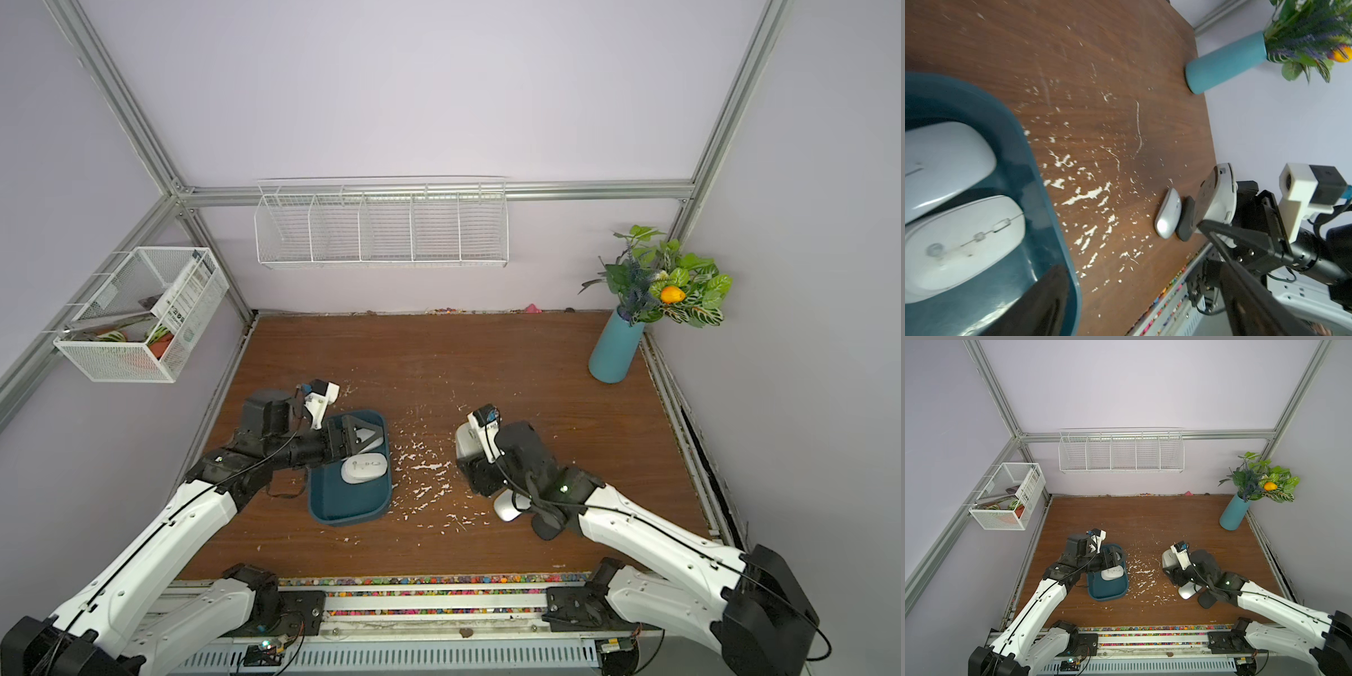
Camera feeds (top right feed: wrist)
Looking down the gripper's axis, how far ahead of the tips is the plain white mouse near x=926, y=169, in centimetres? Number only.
6.7
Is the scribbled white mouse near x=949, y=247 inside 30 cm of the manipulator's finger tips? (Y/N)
Y
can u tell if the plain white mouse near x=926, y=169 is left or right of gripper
left
